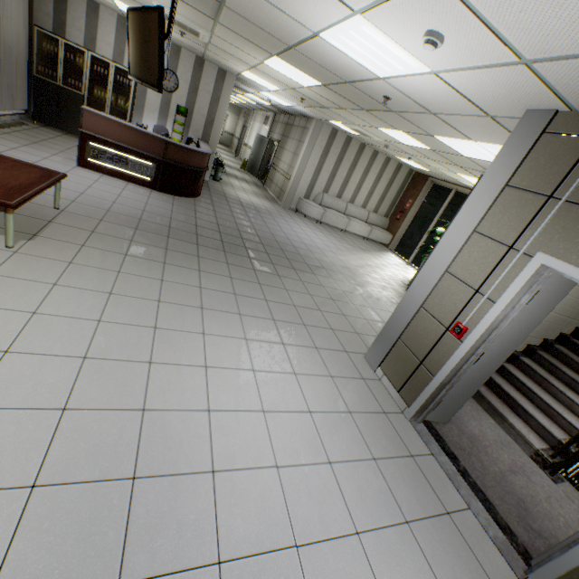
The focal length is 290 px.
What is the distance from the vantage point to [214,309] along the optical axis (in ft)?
12.2

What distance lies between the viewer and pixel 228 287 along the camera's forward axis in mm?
4363

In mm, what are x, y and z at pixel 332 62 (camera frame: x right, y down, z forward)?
(592, -3122, 3988)

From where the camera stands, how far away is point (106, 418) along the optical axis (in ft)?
6.77

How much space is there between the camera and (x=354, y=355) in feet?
13.4

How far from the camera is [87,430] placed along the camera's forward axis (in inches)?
76.9

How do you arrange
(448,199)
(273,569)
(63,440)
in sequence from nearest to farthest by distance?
1. (273,569)
2. (63,440)
3. (448,199)

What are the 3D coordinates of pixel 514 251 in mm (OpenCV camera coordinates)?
(2102, -360, 2707)

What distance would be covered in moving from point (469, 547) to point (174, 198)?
7648 millimetres

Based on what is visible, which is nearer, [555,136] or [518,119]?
[555,136]

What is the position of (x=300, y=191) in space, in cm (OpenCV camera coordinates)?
(45, -389, 1146)

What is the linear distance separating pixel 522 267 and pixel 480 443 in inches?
88.9

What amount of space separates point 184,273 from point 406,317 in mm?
3101

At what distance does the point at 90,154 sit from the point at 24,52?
3.73m

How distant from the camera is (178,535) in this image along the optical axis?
167 centimetres

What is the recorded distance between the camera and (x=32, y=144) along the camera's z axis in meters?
6.38

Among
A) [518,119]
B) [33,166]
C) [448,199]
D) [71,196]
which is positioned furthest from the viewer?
[448,199]

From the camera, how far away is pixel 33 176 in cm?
372

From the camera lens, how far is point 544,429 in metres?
3.81

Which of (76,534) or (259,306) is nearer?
(76,534)

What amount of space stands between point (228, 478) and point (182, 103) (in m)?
10.3

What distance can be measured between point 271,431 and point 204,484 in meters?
0.70

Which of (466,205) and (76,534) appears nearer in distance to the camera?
(76,534)
